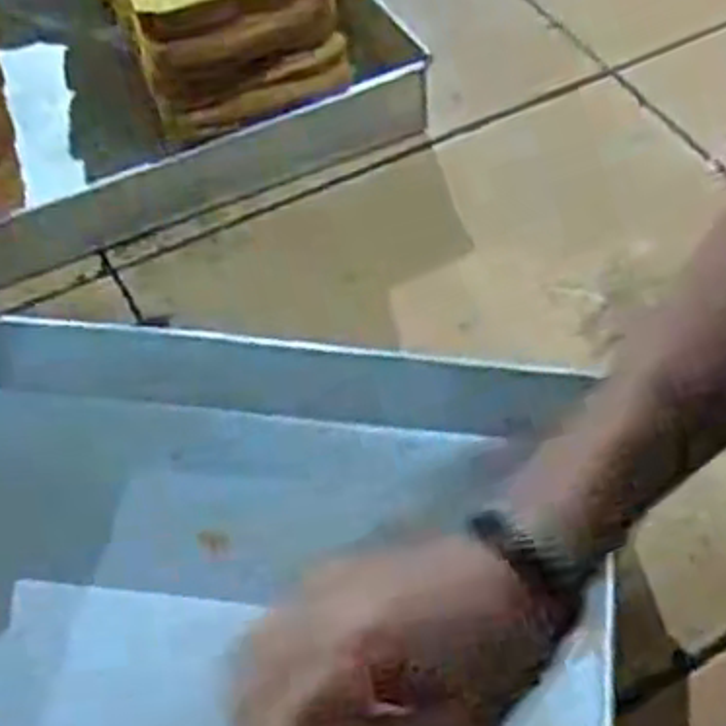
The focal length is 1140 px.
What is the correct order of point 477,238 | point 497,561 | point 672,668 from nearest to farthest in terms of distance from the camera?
point 497,561 → point 672,668 → point 477,238

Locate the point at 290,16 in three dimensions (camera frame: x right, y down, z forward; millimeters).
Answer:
(-48, -234, 767)

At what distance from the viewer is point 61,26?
916mm

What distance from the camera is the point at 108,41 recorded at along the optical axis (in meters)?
0.880

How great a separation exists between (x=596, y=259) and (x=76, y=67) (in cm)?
42.9

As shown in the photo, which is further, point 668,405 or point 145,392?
point 145,392

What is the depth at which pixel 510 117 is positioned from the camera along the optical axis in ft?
2.668

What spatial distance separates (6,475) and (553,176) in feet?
1.348

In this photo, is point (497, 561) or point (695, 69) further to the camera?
point (695, 69)

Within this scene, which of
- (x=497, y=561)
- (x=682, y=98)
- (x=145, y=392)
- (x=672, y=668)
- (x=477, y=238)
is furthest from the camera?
(x=682, y=98)

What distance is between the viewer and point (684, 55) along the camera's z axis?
2.768 feet

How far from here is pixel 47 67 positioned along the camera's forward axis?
0.876m

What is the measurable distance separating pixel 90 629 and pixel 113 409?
142mm

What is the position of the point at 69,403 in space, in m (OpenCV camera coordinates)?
(-0.174, 0.024, 0.682)

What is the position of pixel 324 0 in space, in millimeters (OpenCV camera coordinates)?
(-26, -245, 767)

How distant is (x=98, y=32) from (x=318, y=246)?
0.924ft

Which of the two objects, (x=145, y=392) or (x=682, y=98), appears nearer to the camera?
(x=145, y=392)

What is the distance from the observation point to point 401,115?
783 millimetres

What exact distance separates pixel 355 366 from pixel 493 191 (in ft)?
0.672

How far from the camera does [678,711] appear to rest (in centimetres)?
54.8

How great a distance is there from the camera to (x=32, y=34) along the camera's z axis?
0.901 metres

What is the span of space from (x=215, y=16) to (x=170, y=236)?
0.146 meters

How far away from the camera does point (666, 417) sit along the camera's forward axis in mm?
402
